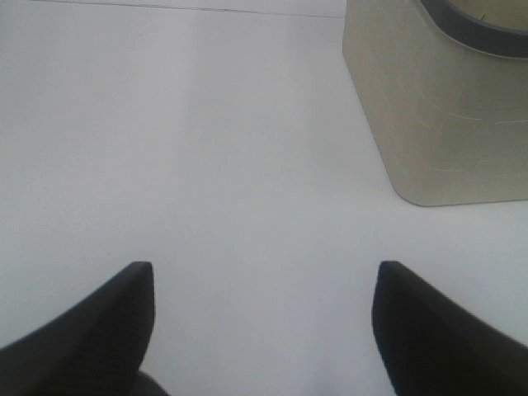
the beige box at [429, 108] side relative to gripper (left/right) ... right
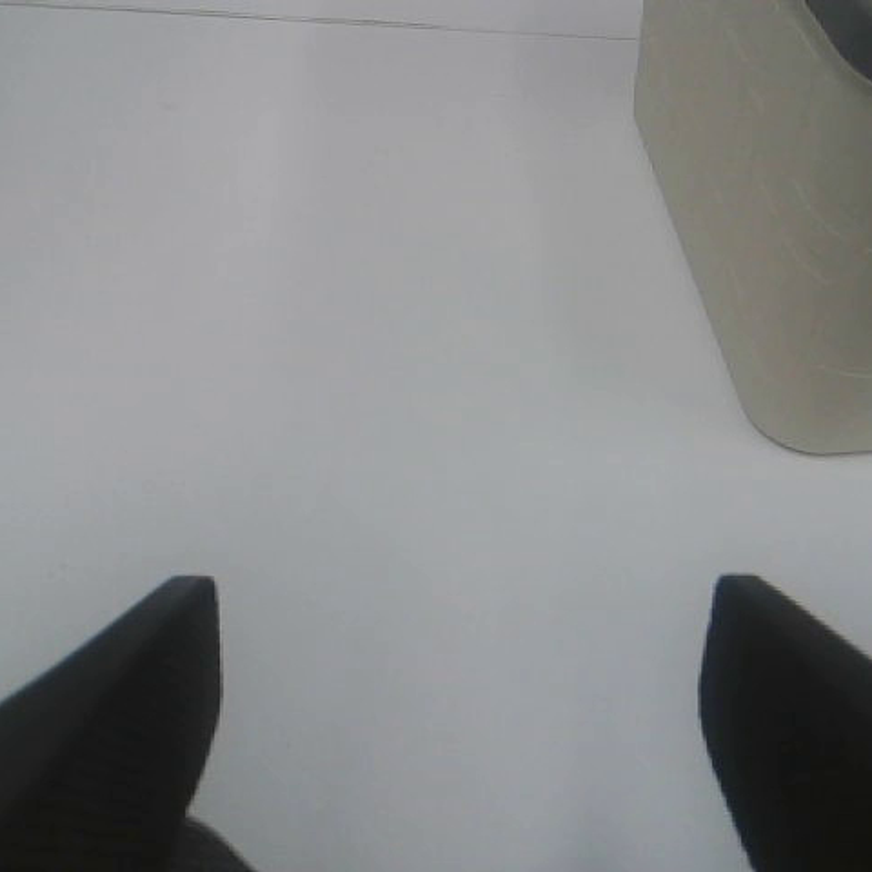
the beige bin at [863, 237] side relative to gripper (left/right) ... right
